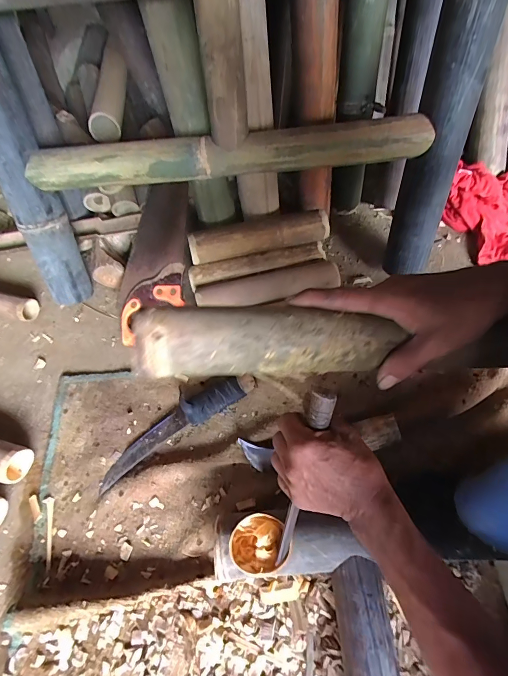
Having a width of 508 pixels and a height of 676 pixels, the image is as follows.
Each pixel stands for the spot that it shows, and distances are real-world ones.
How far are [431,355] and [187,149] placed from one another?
438mm

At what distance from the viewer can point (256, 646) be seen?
46.2 cm

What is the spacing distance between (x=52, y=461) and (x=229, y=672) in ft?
1.28

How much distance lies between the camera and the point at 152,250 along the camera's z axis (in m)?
0.65

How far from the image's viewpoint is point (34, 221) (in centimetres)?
56.5

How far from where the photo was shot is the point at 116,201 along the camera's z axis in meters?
0.67

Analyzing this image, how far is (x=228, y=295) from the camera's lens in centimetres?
62.9

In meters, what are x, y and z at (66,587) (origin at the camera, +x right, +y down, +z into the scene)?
(-0.264, 0.352, 0.503)

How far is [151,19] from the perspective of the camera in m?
0.49

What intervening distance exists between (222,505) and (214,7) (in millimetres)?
652

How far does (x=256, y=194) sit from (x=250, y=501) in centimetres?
50.9

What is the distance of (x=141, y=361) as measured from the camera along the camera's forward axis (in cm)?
30.6

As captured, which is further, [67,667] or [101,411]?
[101,411]

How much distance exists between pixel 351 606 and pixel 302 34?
76.5cm

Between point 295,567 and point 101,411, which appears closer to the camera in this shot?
point 295,567

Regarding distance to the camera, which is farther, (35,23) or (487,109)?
(35,23)

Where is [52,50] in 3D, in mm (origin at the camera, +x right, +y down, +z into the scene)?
(-462, -660, 817)

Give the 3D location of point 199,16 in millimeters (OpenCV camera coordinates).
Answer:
(-67, -395, 438)

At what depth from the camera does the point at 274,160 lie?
52.8 centimetres

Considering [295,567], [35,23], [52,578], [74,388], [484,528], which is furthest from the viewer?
[35,23]

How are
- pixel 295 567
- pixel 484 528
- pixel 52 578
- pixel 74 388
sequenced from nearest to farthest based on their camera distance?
pixel 484 528
pixel 295 567
pixel 52 578
pixel 74 388

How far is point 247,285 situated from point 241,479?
32.4 cm

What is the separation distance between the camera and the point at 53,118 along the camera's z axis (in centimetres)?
61.2
